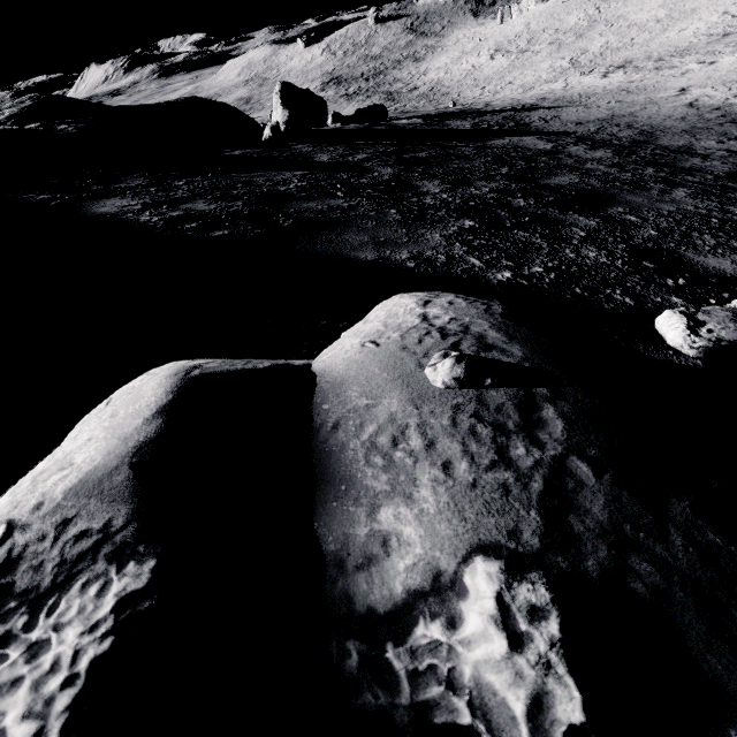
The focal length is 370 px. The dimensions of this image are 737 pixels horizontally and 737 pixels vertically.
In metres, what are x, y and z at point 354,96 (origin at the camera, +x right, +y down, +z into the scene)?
(-2.28, -43.21, 58.47)

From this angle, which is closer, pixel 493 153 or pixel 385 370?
pixel 385 370

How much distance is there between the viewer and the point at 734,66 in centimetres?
2102

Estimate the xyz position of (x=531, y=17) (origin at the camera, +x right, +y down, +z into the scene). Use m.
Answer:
(25.79, -55.49, 58.31)

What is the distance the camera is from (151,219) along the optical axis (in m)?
3.54

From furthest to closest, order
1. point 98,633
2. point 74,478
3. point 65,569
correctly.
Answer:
point 74,478
point 65,569
point 98,633

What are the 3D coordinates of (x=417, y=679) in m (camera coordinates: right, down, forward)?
(0.06, 0.39, 0.46)

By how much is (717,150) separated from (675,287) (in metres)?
10.6

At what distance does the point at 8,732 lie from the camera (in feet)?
1.28

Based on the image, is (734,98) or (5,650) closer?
(5,650)

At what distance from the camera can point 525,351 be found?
3.35 ft

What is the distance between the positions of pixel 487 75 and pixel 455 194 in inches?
2262

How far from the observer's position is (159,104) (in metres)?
14.1

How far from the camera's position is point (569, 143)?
11039 millimetres

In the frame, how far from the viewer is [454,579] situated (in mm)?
535

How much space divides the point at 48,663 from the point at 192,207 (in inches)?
173

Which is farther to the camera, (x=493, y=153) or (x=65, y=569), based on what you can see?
(x=493, y=153)

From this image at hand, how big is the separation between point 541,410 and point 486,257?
7.89 feet

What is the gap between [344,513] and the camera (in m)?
0.66

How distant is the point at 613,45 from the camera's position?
3888 centimetres

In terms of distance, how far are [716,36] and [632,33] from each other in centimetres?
1317

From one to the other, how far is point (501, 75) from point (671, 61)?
23.8 meters

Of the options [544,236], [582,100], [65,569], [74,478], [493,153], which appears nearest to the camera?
[65,569]
